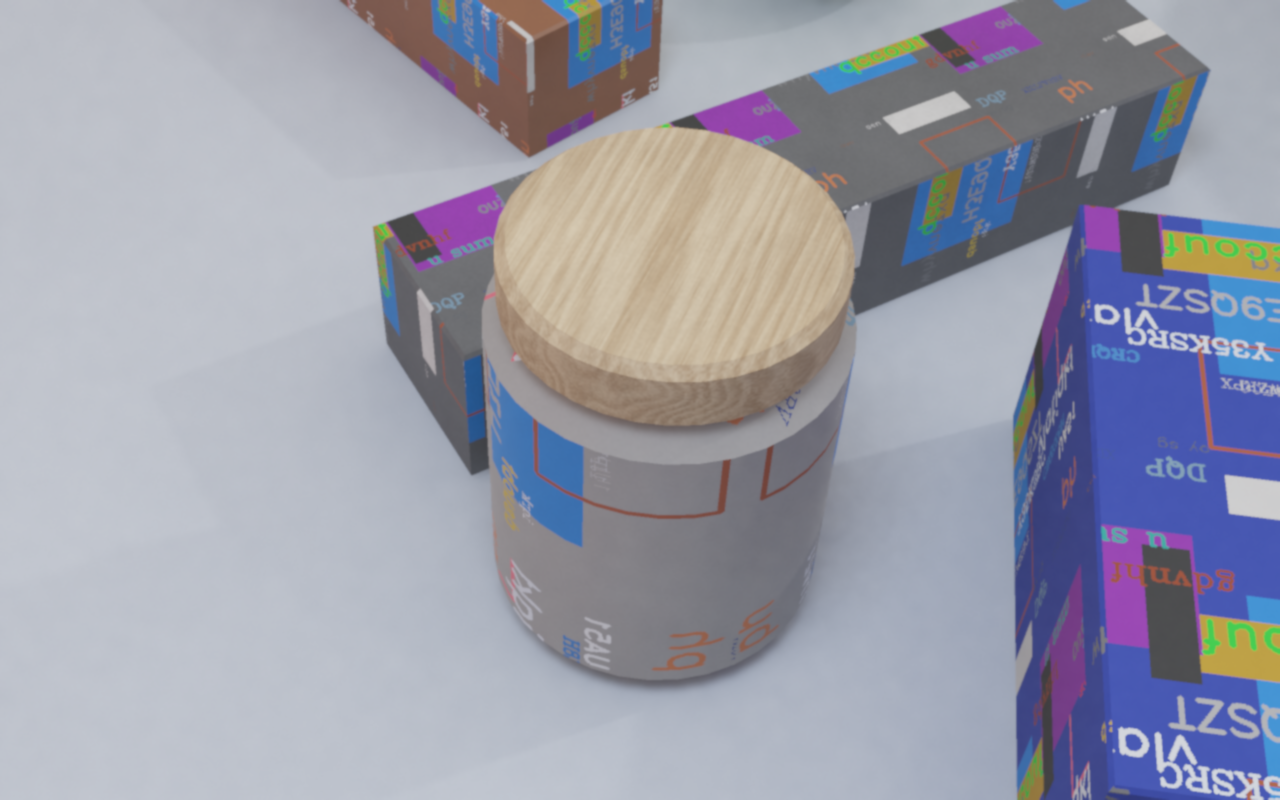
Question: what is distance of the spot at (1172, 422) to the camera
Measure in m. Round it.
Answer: approximately 0.30 meters

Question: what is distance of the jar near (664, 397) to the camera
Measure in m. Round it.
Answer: approximately 0.27 meters

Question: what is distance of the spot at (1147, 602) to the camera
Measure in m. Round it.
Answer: approximately 0.28 meters

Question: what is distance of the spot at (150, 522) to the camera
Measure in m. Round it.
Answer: approximately 0.36 meters

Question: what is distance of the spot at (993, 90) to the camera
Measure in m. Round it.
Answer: approximately 0.41 meters

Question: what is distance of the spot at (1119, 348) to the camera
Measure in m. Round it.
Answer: approximately 0.31 meters

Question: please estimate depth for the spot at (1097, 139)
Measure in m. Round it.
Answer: approximately 0.41 meters

